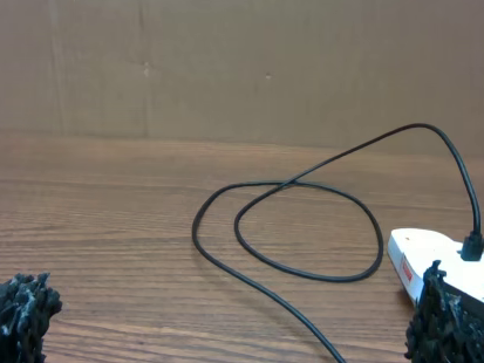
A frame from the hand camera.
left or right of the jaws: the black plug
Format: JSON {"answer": "right"}
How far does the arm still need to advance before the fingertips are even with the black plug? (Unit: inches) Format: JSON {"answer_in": 6.6}
